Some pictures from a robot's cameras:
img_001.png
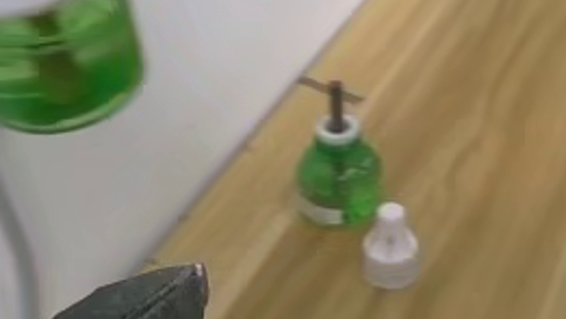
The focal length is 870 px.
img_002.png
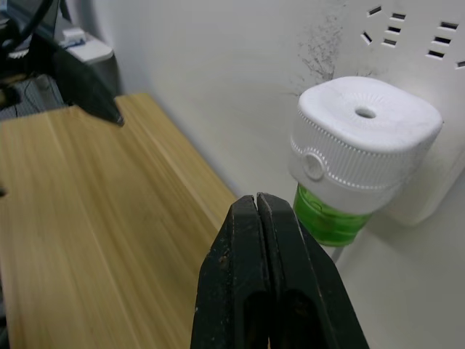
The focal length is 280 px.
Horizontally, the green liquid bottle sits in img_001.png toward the left.
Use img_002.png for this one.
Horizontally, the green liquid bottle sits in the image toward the right.
